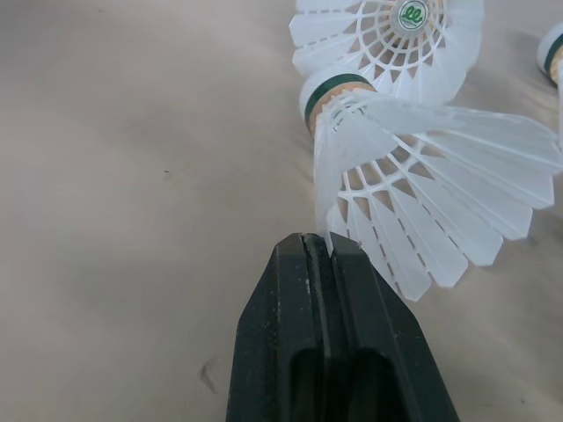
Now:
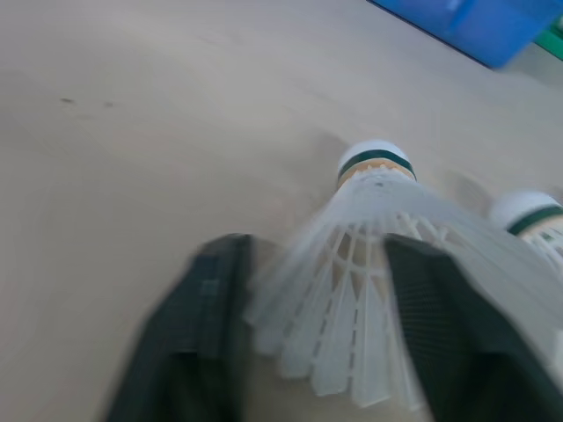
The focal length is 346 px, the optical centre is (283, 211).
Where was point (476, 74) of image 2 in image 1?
out of view
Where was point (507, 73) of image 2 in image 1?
out of view
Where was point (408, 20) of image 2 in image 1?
out of view
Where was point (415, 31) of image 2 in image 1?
out of view
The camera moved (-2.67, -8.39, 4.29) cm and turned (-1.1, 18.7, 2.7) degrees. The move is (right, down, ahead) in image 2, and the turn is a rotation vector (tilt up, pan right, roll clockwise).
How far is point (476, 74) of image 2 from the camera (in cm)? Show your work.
Match in image 1: out of view, so can't triangulate
Estimated depth ≈ 27.1 cm
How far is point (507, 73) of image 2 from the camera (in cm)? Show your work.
Match in image 1: out of view, so can't triangulate
Estimated depth ≈ 29.0 cm
